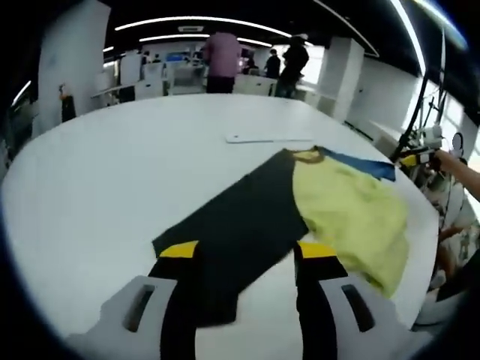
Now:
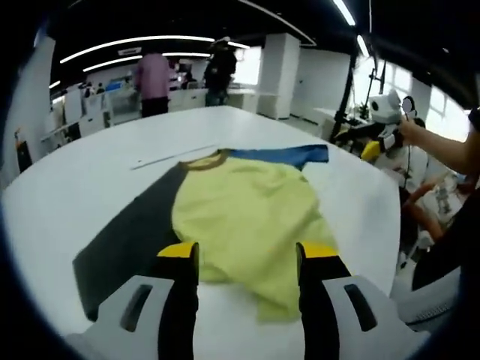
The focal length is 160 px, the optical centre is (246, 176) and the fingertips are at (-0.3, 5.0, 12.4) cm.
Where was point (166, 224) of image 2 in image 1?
[291, 209]
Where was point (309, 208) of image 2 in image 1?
[406, 220]
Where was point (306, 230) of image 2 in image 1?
[400, 238]
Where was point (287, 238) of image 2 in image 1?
[391, 242]
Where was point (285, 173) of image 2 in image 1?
[375, 185]
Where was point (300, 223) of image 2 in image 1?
[398, 232]
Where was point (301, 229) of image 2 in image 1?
[398, 237]
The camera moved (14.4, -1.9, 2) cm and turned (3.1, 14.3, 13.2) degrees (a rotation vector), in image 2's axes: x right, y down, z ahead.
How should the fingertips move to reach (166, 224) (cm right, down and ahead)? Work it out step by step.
In image 1: (291, 209)
Lens distortion: too large to triangulate
Depth ~ 21.5 cm
Right of the camera ~ -12.4 cm
Down from the camera ~ 7.4 cm
Offset = (right, down, depth) - fingertips = (-12.4, 7.4, 21.5) - (-0.3, 5.0, 12.4) = (-12.1, 2.4, 9.1) cm
Between the fingers? no
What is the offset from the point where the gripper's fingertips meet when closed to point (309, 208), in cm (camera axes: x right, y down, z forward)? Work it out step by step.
In image 1: (406, 220)
Lens distortion: too large to triangulate
Depth ~ 18.5 cm
Right of the camera ~ 7.8 cm
Down from the camera ~ 4.1 cm
Offset = (right, down, depth) - fingertips = (7.8, 4.1, 18.5) - (-0.3, 5.0, 12.4) = (8.1, -0.9, 6.1) cm
Between the fingers? no
